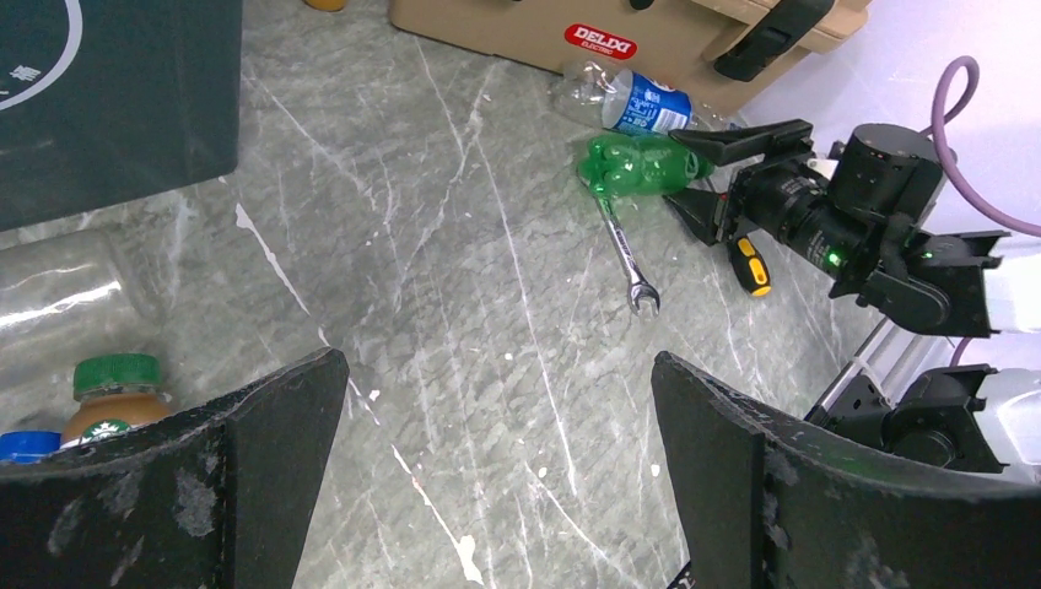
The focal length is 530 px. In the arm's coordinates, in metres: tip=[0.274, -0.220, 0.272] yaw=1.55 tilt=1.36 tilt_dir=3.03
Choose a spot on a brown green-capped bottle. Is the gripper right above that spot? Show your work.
Brown green-capped bottle: pixel (111, 399)
Where the gripper would land: (364, 473)
Error right in the picture ≈ -0.146 m
Error up in the picture ≈ 0.023 m
Picture right, in the arm's axes = (cos(yaw), sin(yaw)) = (cos(1.55), sin(1.55)) = (0.021, 1.000)
Picture up, in the arm's axes = (-sin(yaw), cos(yaw)) = (-1.000, 0.021)
Move = error right × picture right + error up × picture up = -0.146 × (0.021, 1.000) + 0.023 × (-1.000, 0.021) = (-0.026, -0.146) m
Goal = tip + move = (0.274, -0.220) + (-0.026, -0.146) = (0.248, -0.366) m
Length of the move = √((-0.026)² + (-0.146)²) = 0.148 m
Lined up (within 0.02 m)? 0.148 ≥ 0.02, so no
